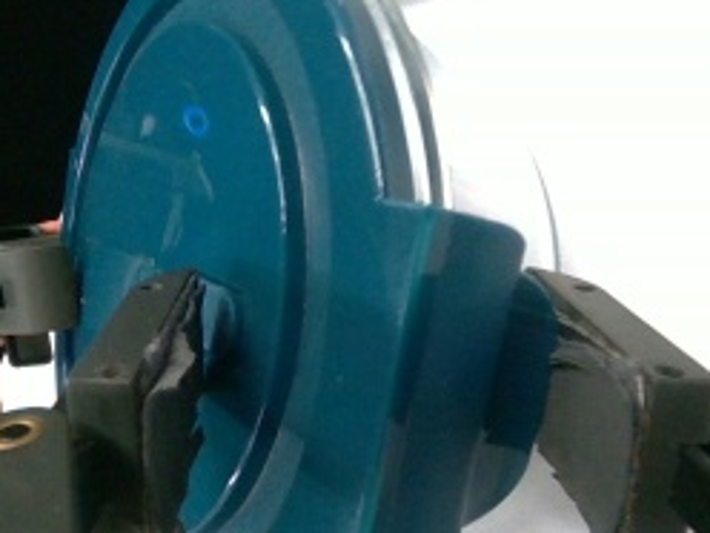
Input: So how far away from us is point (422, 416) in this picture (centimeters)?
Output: 7.3 centimeters, roughly.
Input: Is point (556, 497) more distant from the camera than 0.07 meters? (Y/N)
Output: Y
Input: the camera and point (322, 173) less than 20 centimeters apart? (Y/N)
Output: Y
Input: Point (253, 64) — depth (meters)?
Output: I'd say 0.096 meters.
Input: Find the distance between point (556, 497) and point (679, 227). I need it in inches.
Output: Around 2.5 inches.
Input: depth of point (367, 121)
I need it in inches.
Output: Depth: 3.0 inches.
